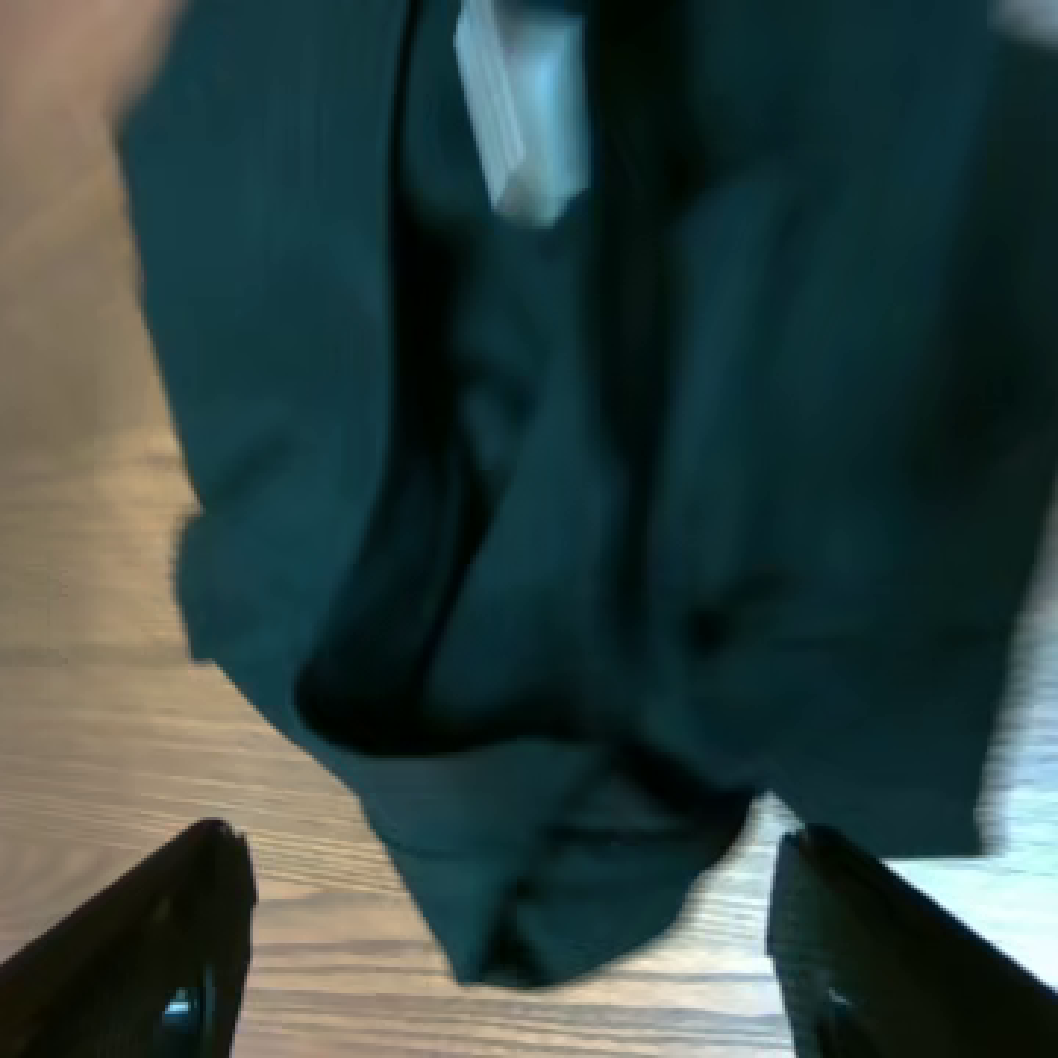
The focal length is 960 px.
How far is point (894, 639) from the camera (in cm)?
21.2
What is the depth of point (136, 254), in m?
0.29
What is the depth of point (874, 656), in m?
0.21
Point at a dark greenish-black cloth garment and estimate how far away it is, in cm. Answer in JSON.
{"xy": [624, 456], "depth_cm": 21.1}
